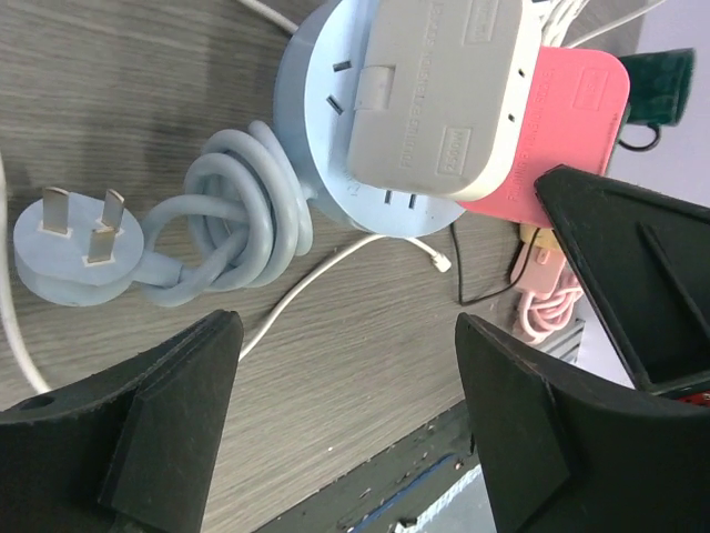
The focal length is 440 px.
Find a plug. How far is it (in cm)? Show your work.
Pixel: (78, 241)
Opposite edges: (78, 194), (78, 304)
Span in the image = 304 - 194 = 110 px
True span ≈ 3.2 cm
Distance from the camera = focal length × true span / span in the image = 440 × 3.2 / 110 = 12.8 cm
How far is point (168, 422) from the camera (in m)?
0.093
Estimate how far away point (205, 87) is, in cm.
18.2
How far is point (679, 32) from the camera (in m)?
0.628
